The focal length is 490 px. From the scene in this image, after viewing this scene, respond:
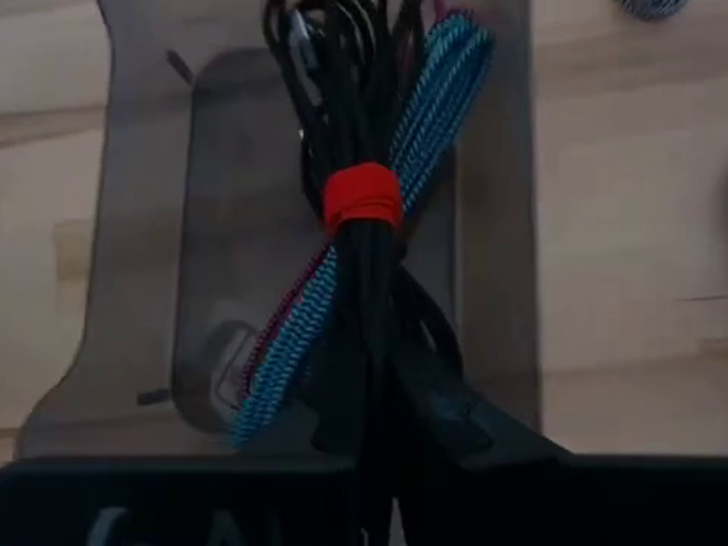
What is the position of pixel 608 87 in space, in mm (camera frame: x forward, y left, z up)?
(220, -106, 81)

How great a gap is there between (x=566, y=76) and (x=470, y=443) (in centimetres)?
20.6

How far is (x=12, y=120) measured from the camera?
0.773 feet

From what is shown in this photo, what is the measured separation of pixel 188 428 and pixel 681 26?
10.90 inches

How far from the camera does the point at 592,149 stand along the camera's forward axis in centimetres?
21.6

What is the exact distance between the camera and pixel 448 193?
0.714 feet

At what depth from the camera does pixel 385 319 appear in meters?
0.108

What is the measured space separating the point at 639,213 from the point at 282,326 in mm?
158

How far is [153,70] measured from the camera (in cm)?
23.4

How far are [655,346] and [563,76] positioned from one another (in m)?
0.121

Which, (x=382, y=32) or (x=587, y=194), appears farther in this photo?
(x=587, y=194)

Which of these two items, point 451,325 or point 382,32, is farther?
point 451,325

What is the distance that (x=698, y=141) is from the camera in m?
0.214

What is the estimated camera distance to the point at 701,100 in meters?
0.217

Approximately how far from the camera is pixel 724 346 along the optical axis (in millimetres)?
202

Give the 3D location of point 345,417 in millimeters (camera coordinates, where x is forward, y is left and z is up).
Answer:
(68, 3, -20)

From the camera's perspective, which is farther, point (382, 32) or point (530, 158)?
point (530, 158)
